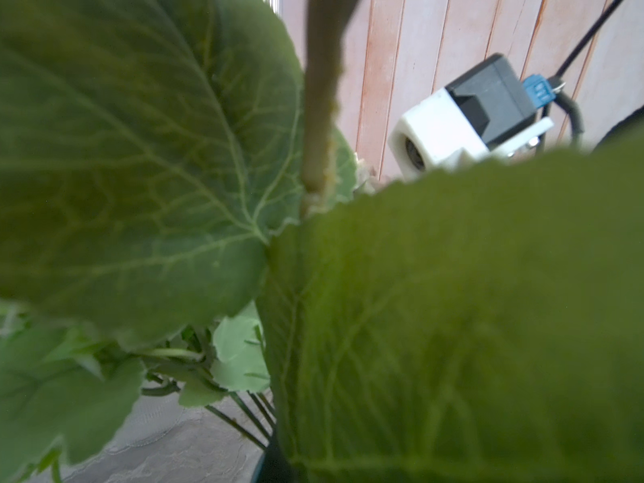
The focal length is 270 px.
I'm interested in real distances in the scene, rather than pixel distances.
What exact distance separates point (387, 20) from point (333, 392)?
578mm

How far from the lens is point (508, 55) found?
42.5 centimetres

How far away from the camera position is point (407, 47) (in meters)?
0.476

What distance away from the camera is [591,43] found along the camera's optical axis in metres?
0.387

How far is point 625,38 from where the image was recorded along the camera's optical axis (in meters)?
0.374

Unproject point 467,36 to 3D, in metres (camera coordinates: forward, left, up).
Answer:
(0.439, -0.219, 0.292)

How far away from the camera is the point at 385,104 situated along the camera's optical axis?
1.689 ft

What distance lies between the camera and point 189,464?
0.303 meters

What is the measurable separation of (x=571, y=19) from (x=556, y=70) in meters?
0.055

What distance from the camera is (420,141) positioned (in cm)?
12.5

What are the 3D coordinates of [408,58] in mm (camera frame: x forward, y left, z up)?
(480, -145, 290)

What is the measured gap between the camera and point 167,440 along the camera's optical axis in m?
0.324

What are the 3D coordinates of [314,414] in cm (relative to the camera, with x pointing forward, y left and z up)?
(5.9, 0.2, -3.6)

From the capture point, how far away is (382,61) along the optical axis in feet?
1.634

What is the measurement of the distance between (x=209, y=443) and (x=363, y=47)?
63.3 cm
